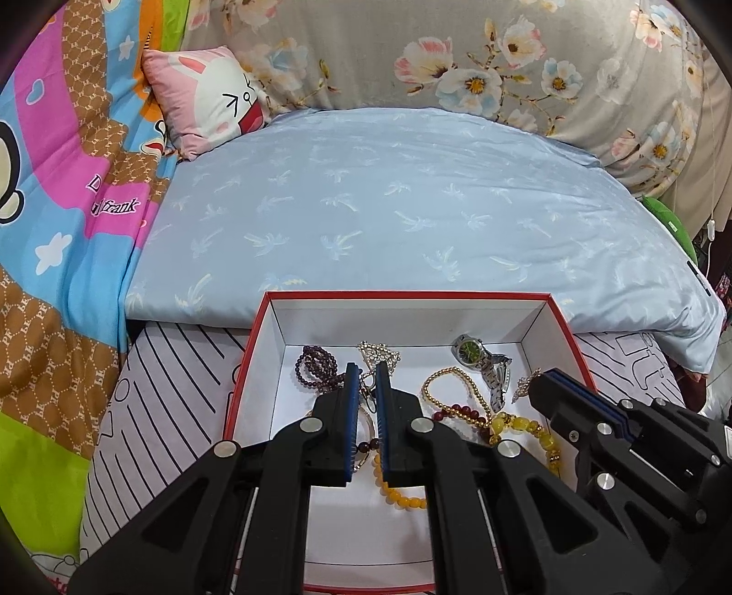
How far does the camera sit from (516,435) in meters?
0.175

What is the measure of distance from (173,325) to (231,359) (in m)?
0.089

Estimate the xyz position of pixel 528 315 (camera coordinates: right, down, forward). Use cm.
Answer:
(13.8, 1.5, 21.1)

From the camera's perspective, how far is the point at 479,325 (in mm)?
219

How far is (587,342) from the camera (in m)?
0.233

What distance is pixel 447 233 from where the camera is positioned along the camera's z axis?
30.2 centimetres

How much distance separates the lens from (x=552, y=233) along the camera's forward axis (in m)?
0.325

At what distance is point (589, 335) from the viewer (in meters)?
0.240

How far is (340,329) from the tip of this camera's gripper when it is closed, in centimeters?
8.9

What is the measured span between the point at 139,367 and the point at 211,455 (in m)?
0.230

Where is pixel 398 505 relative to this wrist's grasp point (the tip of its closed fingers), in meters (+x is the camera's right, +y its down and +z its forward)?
(0.021, 0.102, 0.016)

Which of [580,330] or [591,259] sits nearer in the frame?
[580,330]

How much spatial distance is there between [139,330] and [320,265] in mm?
228

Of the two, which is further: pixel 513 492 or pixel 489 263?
pixel 489 263

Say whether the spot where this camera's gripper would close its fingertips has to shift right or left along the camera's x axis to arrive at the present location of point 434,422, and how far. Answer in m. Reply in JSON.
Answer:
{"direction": "right", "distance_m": 0.021}

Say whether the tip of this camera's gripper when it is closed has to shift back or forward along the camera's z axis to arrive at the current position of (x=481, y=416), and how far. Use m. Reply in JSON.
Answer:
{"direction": "forward", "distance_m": 0.060}

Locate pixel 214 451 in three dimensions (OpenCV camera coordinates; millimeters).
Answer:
(-43, 44, 62)

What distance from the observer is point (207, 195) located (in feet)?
1.188

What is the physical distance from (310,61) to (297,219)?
0.697 m

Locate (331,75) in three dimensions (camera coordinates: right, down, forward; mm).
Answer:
(-105, -678, 660)

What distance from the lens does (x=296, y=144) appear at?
0.529m

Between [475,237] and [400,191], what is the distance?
0.131 m

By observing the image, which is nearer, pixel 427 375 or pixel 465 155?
pixel 427 375

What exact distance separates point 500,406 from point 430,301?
10.3 centimetres

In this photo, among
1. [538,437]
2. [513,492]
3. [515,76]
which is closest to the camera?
[513,492]

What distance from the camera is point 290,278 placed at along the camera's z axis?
0.242 m

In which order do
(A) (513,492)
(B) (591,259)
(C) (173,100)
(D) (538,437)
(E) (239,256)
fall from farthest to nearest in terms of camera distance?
(C) (173,100) → (B) (591,259) → (E) (239,256) → (D) (538,437) → (A) (513,492)
